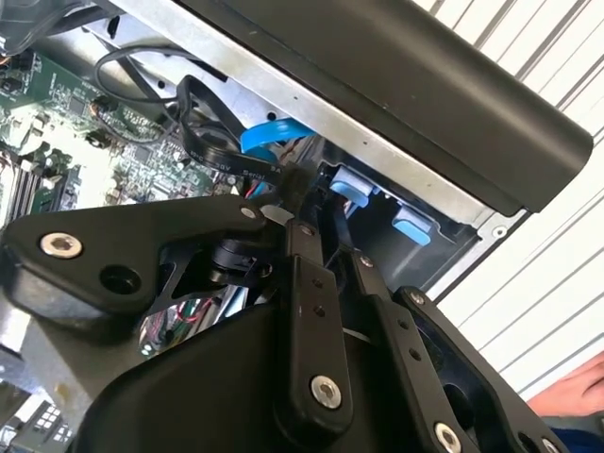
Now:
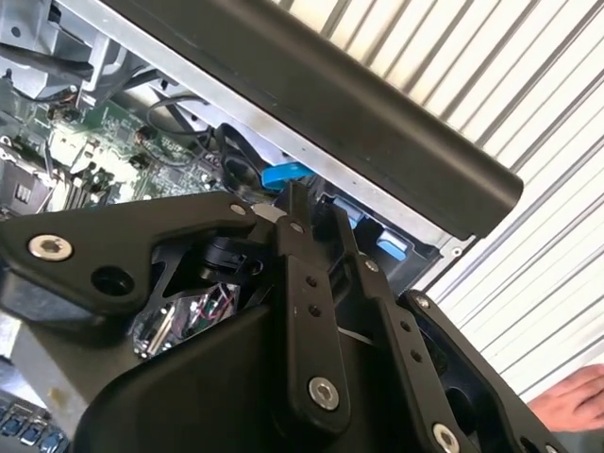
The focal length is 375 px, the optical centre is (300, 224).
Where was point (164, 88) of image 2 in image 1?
[112, 35]
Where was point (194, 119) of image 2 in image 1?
[162, 85]
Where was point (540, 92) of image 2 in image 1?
[569, 40]
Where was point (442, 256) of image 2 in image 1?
[479, 238]
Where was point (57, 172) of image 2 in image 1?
[2, 154]
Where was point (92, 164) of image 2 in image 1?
[45, 145]
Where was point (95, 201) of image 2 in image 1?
[49, 187]
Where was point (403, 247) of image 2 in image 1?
[426, 228]
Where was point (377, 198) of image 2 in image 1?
[398, 164]
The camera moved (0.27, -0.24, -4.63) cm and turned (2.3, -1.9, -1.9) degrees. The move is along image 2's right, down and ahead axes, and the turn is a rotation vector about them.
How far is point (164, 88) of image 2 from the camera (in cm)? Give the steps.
In image 1: (112, 35)
Lens distortion: small
Without the rotation = (112, 35) rotated by (-2.3, 1.9, 1.9) degrees = (137, 51)
Shift in y = 51 - 88 = -37 px
Pixels from centre = 51 - 224 = -173 px
Depth = (focal length * move down - pixels from centre * move ahead) / shift = (375 * (-0.24) - (-173) * (-4.63)) / (-37) = (-90 - 800.99) / (-37) = -890.99 / (-37) = 24.1 cm
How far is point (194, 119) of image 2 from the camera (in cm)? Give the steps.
In image 1: (162, 85)
Lens distortion: small
Without the rotation = (162, 85) rotated by (-2.3, 1.9, 1.9) degrees = (182, 99)
Shift in y = 99 - 119 = -20 px
Pixels from centre = 99 - 224 = -125 px
Depth = (focal length * move down - pixels from centre * move ahead) / shift = (375 * (-0.24) - (-125) * (-4.63)) / (-20) = (-90 - 578.75) / (-20) = -668.75 / (-20) = 33.4 cm
